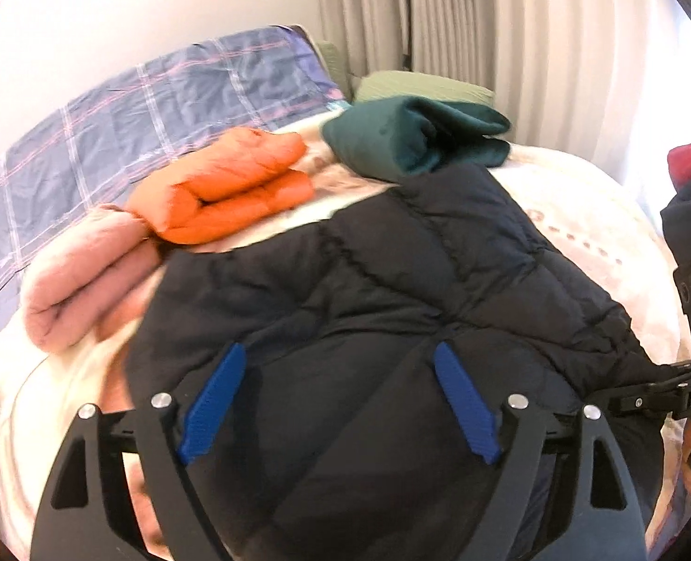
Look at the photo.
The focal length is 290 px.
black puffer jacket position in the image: [422, 267]
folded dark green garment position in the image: [408, 137]
